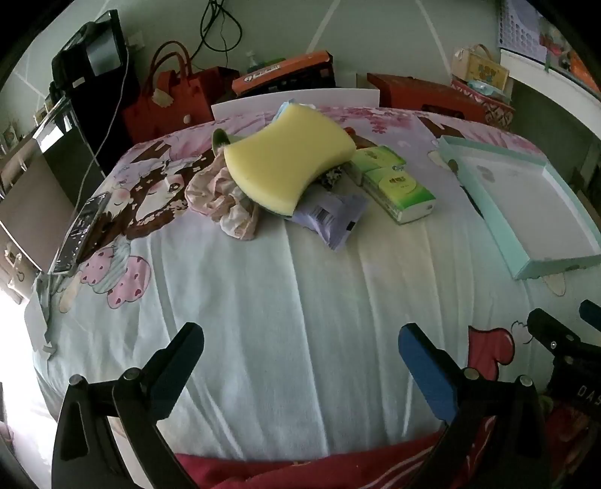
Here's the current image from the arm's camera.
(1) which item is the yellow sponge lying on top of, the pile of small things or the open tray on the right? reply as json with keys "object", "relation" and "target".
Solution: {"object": "yellow sponge", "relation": "on", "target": "pile of small things"}
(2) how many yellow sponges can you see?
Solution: there's just one yellow sponge.
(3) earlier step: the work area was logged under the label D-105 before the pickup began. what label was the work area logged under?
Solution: the work area was logged under D-105.
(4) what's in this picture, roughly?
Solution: a robot's grippers reach over a pale, cartoon-printed cloth with a small pile of household items on it, an open tray to the right and bags and boxes behind.
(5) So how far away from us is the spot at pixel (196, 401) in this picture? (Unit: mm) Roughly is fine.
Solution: 123 mm
